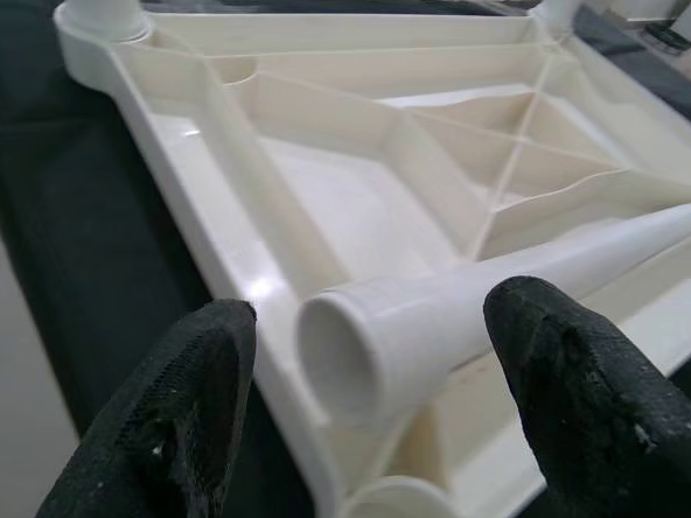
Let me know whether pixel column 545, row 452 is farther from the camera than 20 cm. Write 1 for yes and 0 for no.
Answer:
0
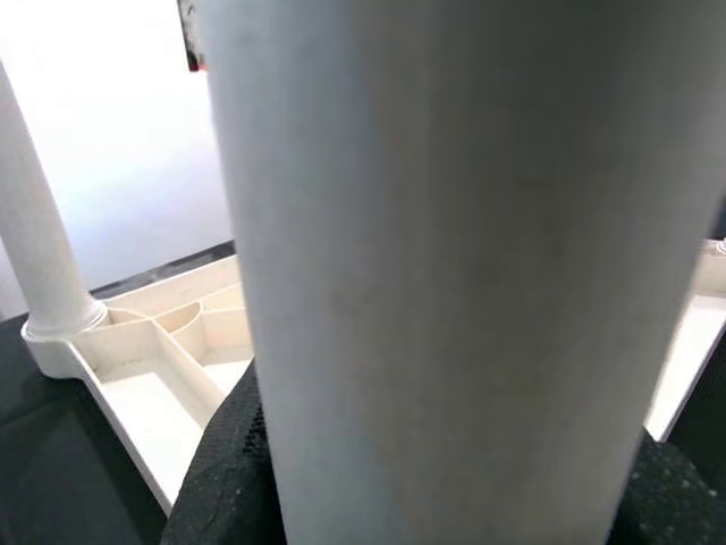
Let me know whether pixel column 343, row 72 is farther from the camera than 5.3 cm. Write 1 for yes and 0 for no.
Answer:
0
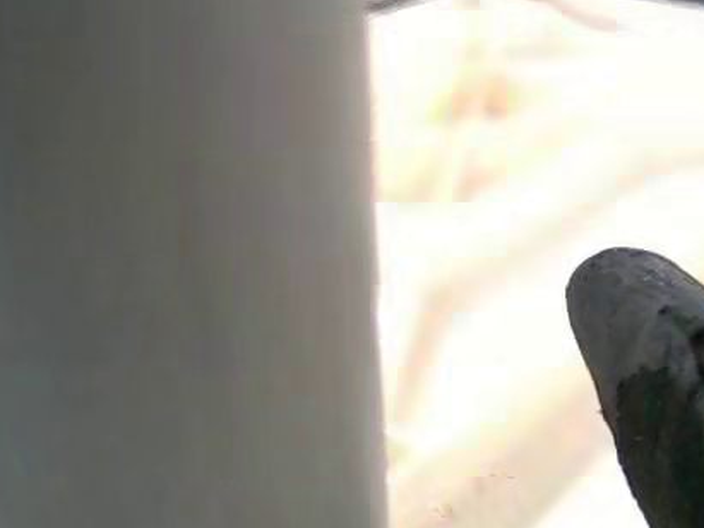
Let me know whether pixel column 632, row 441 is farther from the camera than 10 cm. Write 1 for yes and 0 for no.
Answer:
0
